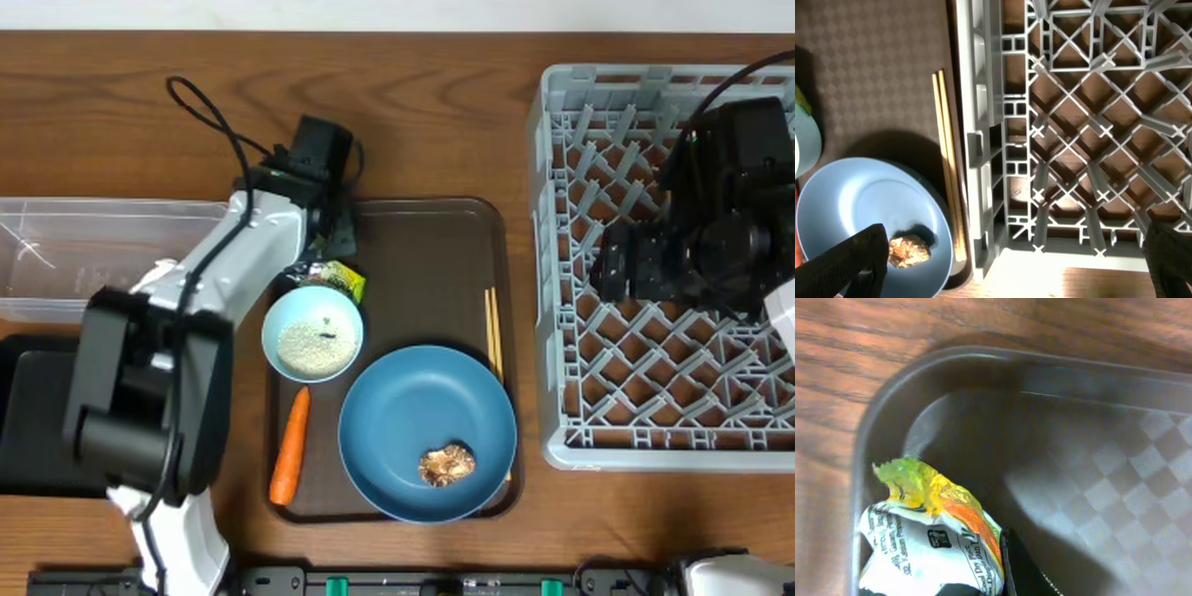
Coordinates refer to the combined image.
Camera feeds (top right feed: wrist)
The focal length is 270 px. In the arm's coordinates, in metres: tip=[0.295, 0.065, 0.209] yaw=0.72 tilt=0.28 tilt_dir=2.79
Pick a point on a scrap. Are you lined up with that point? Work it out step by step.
Scrap: at (909, 247)
Spot straight below the gripper: (1045, 144)
Error right in the image ≈ -0.166 m
Error up in the image ≈ -0.133 m
Image right, in the arm's axes = (cos(yaw), sin(yaw)) = (cos(0.72), sin(0.72)) = (0.752, 0.659)
Image up, in the arm's axes = (-sin(yaw), cos(yaw)) = (-0.659, 0.752)
Move = error right × image right + error up × image up = -0.166 × (0.752, 0.659) + (-0.133) × (-0.659, 0.752) = (-0.037, -0.209) m
Goal = tip + move = (0.295, 0.065) + (-0.037, -0.209) = (0.258, -0.144) m
Length of the move = √((-0.037)² + (-0.209)²) = 0.212 m
Lined up (within 0.02 m)? 0.212 ≥ 0.02, so no
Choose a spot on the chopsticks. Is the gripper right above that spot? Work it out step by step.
Chopsticks: at (946, 149)
Spot straight below the gripper: (1045, 144)
Error right in the image ≈ -0.117 m
Error up in the image ≈ -0.009 m
Image right, in the arm's axes = (cos(yaw), sin(yaw)) = (cos(0.72), sin(0.72)) = (0.752, 0.659)
Image up, in the arm's axes = (-sin(yaw), cos(yaw)) = (-0.659, 0.752)
Move = error right × image right + error up × image up = -0.117 × (0.752, 0.659) + (-0.009) × (-0.659, 0.752) = (-0.082, -0.084) m
Goal = tip + move = (0.295, 0.065) + (-0.082, -0.084) = (0.213, -0.019) m
Length of the move = √((-0.082)² + (-0.084)²) = 0.117 m
Lined up (within 0.02 m)? 0.117 ≥ 0.02, so no
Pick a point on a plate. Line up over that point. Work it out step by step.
Plate: at (865, 216)
Spot straight below the gripper: (1045, 144)
Error right in the image ≈ -0.243 m
Error up in the image ≈ -0.107 m
Image right, in the arm's axes = (cos(yaw), sin(yaw)) = (cos(0.72), sin(0.72)) = (0.752, 0.659)
Image up, in the arm's axes = (-sin(yaw), cos(yaw)) = (-0.659, 0.752)
Move = error right × image right + error up × image up = -0.243 × (0.752, 0.659) + (-0.107) × (-0.659, 0.752) = (-0.112, -0.241) m
Goal = tip + move = (0.295, 0.065) + (-0.112, -0.241) = (0.183, -0.176) m
Length of the move = √((-0.112)² + (-0.241)²) = 0.266 m
Lined up to begin with (within 0.02 m)? 0.266 ≥ 0.02, so no
